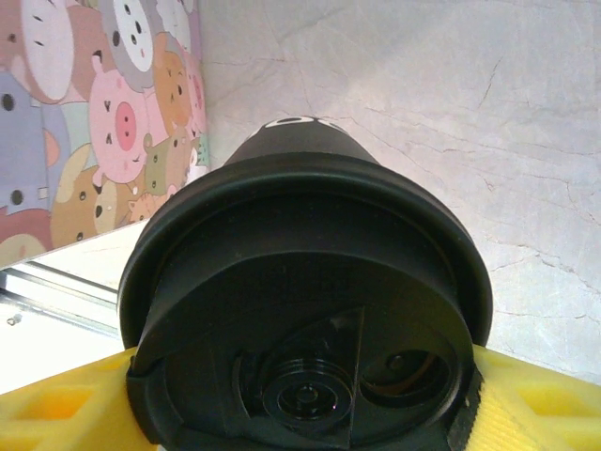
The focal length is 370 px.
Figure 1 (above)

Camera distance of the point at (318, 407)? Roughly 0.079 metres
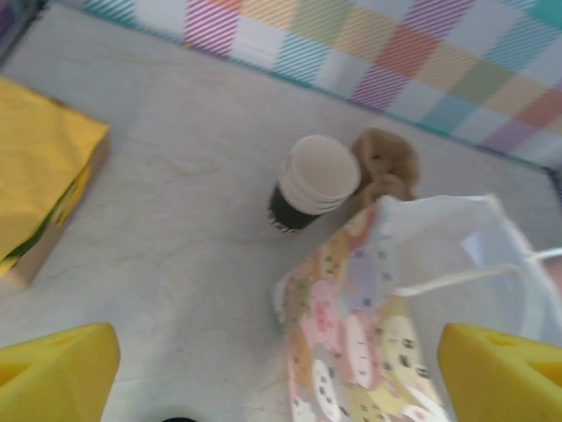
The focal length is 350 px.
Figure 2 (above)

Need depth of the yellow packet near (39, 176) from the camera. Roughly 0.379 metres
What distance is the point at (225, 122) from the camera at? Roughly 0.575 metres
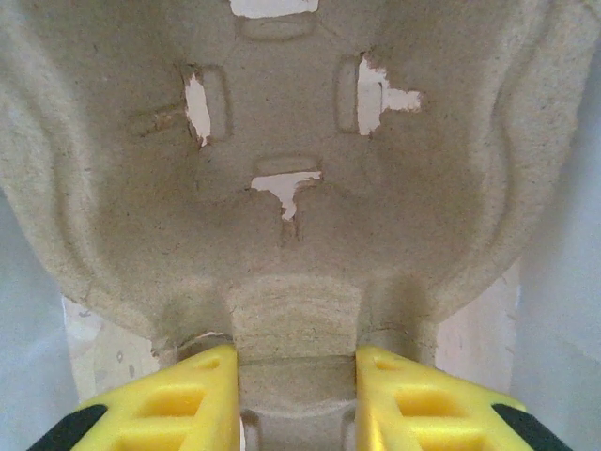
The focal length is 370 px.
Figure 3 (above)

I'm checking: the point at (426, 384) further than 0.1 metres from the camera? No
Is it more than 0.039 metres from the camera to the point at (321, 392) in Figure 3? Yes
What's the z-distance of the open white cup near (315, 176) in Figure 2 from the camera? Roughly 0.396 metres
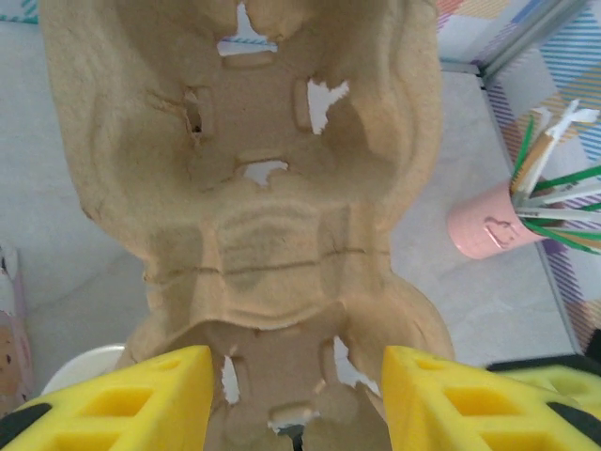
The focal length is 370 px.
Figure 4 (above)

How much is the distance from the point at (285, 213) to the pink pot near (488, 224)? Roughly 0.464 metres
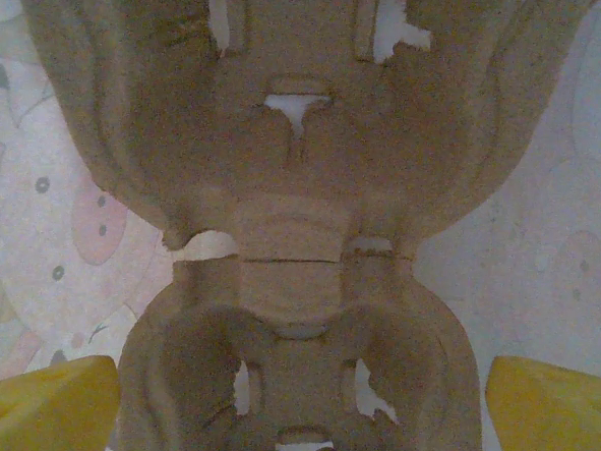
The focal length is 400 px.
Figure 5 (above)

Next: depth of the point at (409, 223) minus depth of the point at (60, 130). Roughly -0.036 metres
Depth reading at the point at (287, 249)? Roughly 0.111 metres
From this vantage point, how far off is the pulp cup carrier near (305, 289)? Roughly 0.117 metres
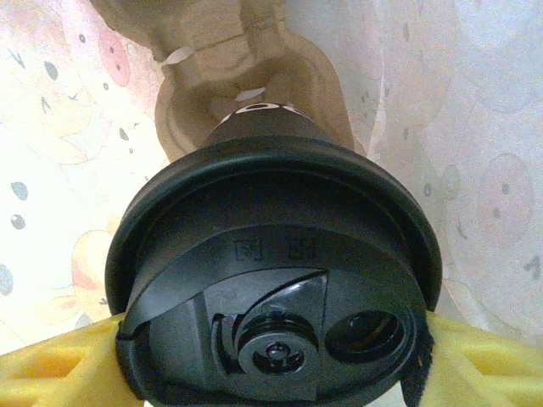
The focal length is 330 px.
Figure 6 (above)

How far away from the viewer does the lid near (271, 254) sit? Roughly 0.066 metres
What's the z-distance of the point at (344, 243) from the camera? Roughly 0.068 metres
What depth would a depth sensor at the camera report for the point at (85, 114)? Roughly 0.223 metres
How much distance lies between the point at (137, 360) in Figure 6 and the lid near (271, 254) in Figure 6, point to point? Roughly 0.041 metres
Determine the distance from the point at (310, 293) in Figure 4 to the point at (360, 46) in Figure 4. Roughly 0.070 metres
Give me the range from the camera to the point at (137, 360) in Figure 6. Roughly 0.075 metres
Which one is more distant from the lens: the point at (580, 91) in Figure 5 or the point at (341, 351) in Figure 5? The point at (341, 351) in Figure 5
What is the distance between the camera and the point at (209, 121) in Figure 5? Roughly 0.121 metres
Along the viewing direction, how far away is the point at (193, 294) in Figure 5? Roughly 0.122 metres
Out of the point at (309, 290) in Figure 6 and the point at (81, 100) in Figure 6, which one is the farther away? The point at (81, 100) in Figure 6
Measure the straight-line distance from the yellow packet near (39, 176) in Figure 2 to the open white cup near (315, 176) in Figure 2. Roughly 0.308 metres
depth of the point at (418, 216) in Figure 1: Roughly 0.079 metres
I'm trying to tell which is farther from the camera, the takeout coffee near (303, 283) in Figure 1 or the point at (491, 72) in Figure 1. The point at (491, 72) in Figure 1
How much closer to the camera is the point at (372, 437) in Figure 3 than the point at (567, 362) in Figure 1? 0.300 metres
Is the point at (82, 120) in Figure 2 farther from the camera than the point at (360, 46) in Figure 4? Yes
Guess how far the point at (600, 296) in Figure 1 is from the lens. Roughly 0.346 metres
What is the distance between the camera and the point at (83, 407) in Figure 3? Roughly 0.062 metres
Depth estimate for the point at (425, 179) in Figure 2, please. Roughly 0.679 metres
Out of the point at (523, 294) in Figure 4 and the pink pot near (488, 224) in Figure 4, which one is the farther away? The point at (523, 294) in Figure 4
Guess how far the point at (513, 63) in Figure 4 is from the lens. Roughly 0.698 metres
